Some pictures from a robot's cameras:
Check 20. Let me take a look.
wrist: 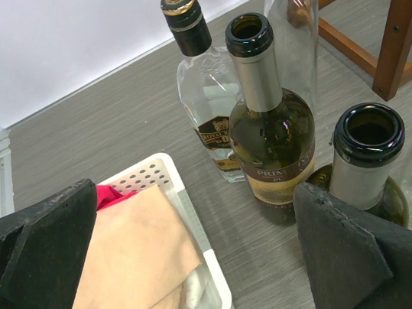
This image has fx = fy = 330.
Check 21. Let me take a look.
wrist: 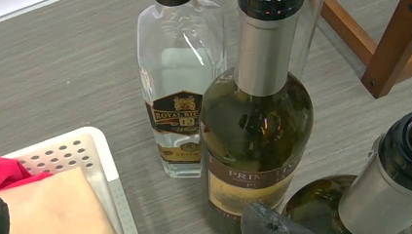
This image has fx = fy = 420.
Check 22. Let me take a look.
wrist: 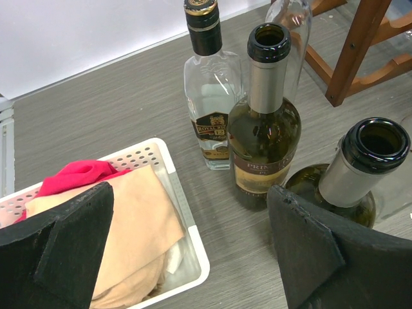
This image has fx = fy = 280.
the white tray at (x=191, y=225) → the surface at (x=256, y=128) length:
15.6 cm
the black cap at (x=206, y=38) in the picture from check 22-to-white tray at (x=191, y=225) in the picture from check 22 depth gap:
9.0 cm
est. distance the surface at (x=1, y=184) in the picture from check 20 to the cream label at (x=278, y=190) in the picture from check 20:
55.3 cm
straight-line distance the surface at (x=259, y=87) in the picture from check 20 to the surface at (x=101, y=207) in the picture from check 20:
28.7 cm
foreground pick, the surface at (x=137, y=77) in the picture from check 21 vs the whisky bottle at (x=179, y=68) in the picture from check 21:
The whisky bottle at (x=179, y=68) in the picture from check 21
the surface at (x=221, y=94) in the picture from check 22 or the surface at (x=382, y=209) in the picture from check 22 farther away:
The surface at (x=382, y=209) in the picture from check 22
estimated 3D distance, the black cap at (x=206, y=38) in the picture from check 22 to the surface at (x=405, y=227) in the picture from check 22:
36.5 cm
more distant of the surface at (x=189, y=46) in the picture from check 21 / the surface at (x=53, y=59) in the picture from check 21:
The surface at (x=53, y=59) in the picture from check 21
